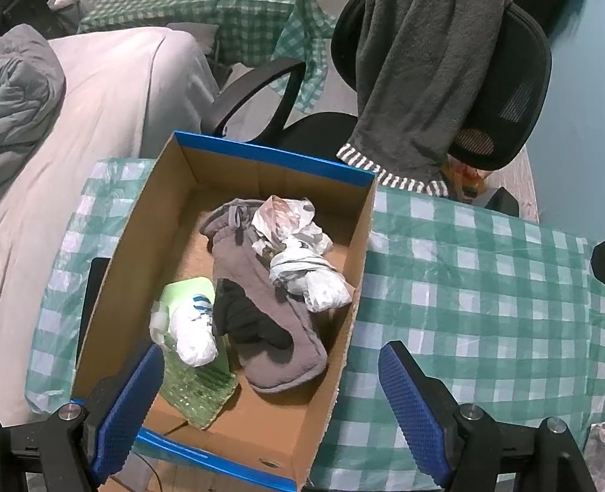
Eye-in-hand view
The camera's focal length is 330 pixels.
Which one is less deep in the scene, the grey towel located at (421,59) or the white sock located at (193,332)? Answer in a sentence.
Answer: The white sock is closer to the camera.
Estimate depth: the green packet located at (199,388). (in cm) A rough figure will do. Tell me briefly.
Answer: 32 centimetres, roughly.
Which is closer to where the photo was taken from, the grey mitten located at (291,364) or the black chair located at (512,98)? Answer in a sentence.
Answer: Pretty sure it's the grey mitten.
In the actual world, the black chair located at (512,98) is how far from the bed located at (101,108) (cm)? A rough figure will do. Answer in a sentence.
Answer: They're about 103 centimetres apart.
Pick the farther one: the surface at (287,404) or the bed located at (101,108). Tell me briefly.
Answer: the bed located at (101,108)
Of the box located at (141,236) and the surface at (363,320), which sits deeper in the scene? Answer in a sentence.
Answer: The surface at (363,320) is further.
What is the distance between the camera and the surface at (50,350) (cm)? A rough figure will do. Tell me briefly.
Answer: Roughly 32 centimetres from the viewpoint.
